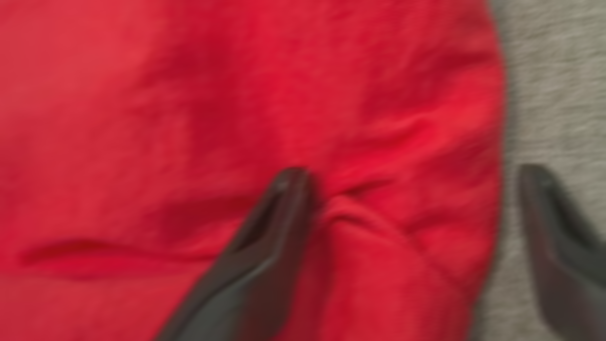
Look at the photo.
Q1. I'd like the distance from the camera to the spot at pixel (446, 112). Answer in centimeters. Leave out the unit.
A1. 9.4

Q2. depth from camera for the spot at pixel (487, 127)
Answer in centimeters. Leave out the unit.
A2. 9.1

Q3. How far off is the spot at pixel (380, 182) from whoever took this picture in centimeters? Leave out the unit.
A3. 9.8

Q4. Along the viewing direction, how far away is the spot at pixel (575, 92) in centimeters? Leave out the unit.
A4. 9.2

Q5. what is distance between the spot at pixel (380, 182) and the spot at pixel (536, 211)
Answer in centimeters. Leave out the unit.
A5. 2.9

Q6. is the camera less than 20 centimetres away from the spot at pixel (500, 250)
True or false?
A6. true

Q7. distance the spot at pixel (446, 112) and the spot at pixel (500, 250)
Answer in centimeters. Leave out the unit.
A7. 2.7

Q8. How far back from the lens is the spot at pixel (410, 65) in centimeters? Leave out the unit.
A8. 9.5

